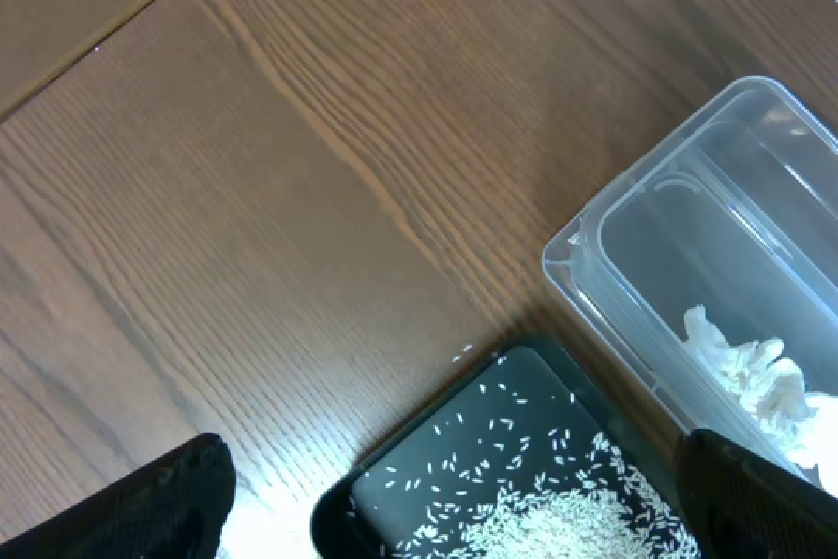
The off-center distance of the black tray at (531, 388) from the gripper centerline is 2 in to the right.
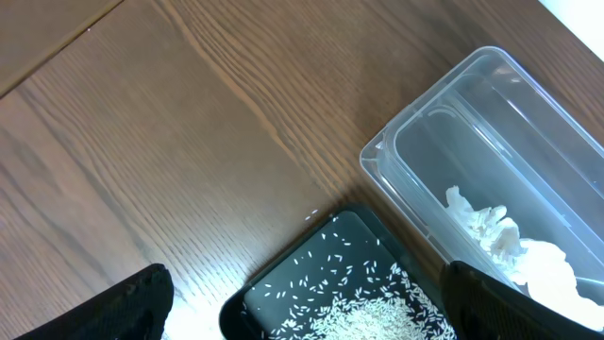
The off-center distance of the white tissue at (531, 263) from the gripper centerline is 9 in to the right.
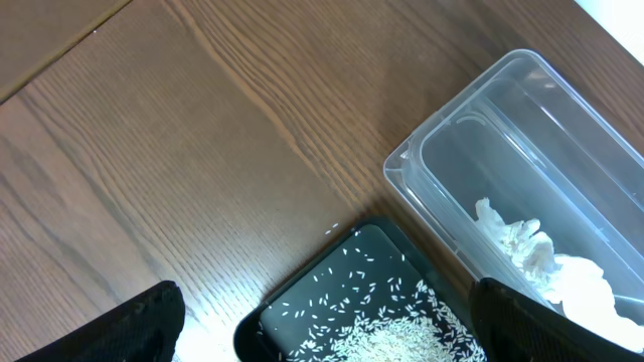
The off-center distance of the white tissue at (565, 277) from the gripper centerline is 9 in to the right.
